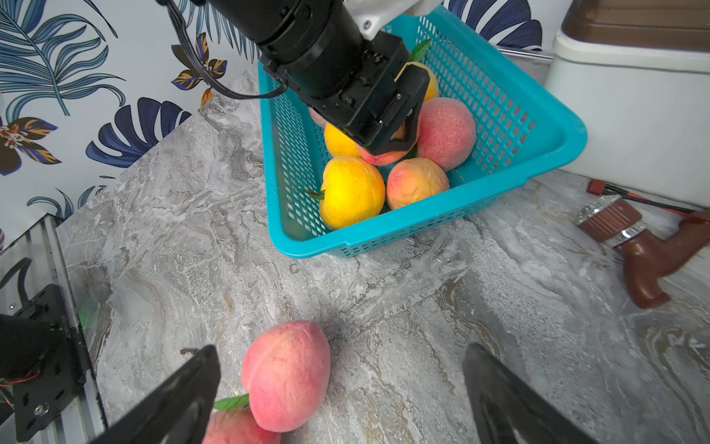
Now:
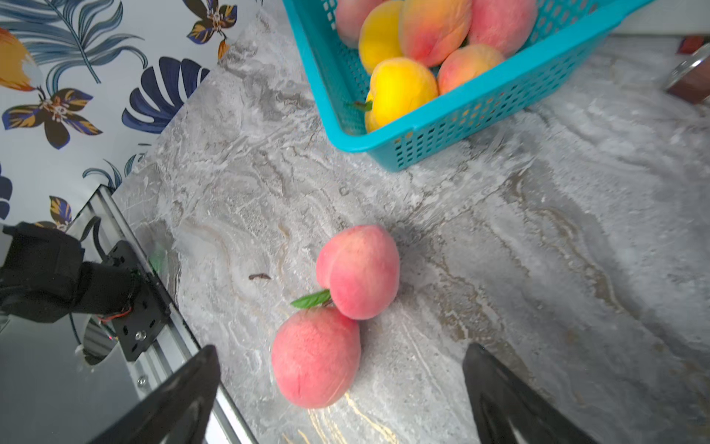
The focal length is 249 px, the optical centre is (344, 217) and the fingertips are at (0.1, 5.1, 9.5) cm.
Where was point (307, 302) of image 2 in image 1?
[227, 404]
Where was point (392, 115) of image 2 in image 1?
[342, 211]
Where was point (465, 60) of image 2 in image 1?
[408, 175]
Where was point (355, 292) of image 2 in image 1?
[272, 407]
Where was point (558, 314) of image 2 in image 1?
[476, 441]
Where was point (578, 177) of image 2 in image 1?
[503, 294]
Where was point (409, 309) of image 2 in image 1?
[338, 415]
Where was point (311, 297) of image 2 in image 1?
[232, 399]
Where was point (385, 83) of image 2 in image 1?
[336, 179]
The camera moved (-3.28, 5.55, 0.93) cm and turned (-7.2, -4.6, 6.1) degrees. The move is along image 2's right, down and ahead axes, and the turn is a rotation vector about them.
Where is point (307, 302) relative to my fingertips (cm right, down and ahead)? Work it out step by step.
Match in image 1: (227, 404)
Lens distortion: small, but non-square pixels can throw off triangulation
Depth ≈ 22.1 cm
Right of the camera ≈ -3.3 cm
Down from the camera ≈ 7.1 cm
From the fingertips = (right, down, depth) - fingertips = (-3.3, 7.1, 22.1) - (0.1, 5.1, 9.5) = (-3.4, 2.0, 12.6) cm
Between the fingers? no
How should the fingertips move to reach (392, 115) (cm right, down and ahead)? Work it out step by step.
Match in image 1: (342, 211)
Lens distortion: small, but non-square pixels can throw off triangulation
Depth ≈ 24.0 cm
Right of the camera ≈ 4.7 cm
Down from the camera ≈ -9.2 cm
From the fingertips = (right, down, depth) - fingertips = (4.7, -9.2, 24.0) - (0.1, 5.1, 9.5) = (4.6, -14.3, 14.5) cm
Between the fingers? no
